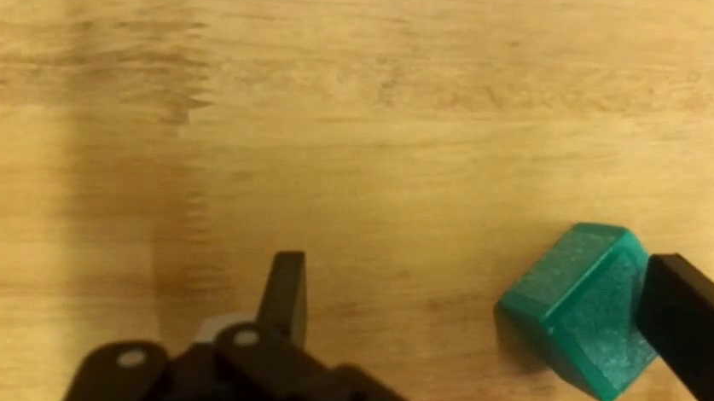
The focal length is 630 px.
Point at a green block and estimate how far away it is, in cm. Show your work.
Pixel: (568, 305)
Endpoints: (545, 255), (651, 361)
Size in pixels = sqrt((651 - 545)^2 + (361 - 255)^2) = 150 px
Actual size: about 3.9 cm
Distance from the camera = focal length * actual size / size in pixels = 630 * 3.9 / 150 = 16.4 cm
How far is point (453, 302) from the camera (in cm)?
18.0
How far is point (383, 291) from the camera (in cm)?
17.5
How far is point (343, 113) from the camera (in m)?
0.166
